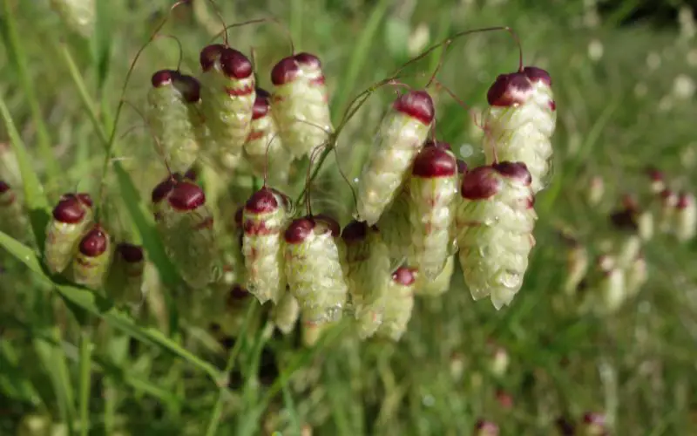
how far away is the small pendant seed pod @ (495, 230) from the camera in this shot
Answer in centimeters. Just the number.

11.3

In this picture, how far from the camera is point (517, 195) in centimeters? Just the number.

11.3

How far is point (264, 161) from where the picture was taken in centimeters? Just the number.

13.9

